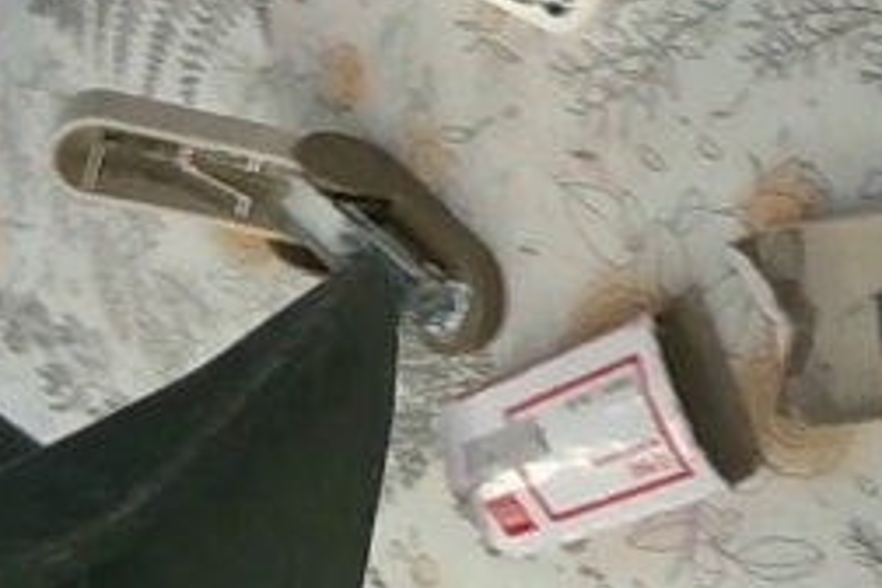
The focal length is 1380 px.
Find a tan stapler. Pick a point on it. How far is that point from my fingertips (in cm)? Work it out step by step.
Where the fingertips would meet: pixel (643, 302), depth ≈ 14.9 cm
Tan stapler: pixel (330, 201), depth ≈ 32.3 cm
Ahead = object depth - fingertip depth = 32.3 - 14.9 = 17.4 cm
Right of the fingertips ≈ -7.4 cm
Down from the fingertips ≈ -0.2 cm
Total distance = sqrt(ahead^2 + right^2 + down^2) = sqrt(17.4^2 + (-7.4)^2 + (-0.2)^2) = 18.9 cm
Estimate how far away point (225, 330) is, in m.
0.39
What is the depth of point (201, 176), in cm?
32.4
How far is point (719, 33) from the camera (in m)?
0.27
